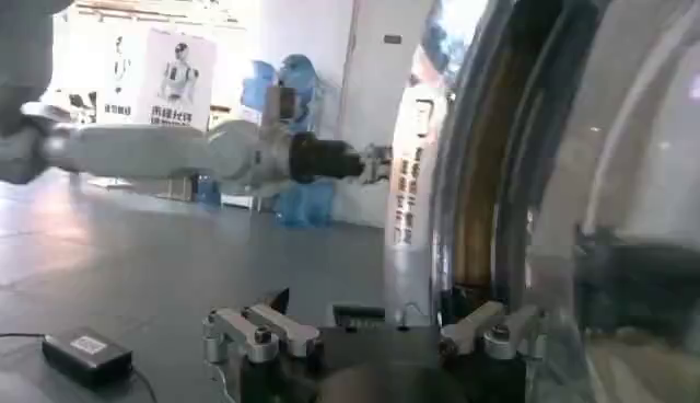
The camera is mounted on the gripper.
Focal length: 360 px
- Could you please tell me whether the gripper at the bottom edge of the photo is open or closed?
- It looks open.
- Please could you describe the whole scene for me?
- A pale robot arm with a dark end reaches from the left towards a large, shiny curved object that has a white strip with dark characters on it. Dark gripper parts with grey fingers are at the bottom, and a black box with a cable sits in the lower left. In the background there are posters showing humanoid robots, some blue water-bottle-like containers and a pale wall or door.
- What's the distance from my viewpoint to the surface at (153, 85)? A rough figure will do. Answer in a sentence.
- From where the picture was taken, the surface at (153, 85) is about 1.9 m away.
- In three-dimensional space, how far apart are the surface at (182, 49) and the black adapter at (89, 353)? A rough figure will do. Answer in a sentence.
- The black adapter at (89, 353) lies at a distance from the surface at (182, 49) of about 1.7 m.
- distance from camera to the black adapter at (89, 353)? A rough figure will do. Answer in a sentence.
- The camera depth at the black adapter at (89, 353) is 0.7 m.
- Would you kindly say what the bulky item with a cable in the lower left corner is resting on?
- The grey floor or surface.
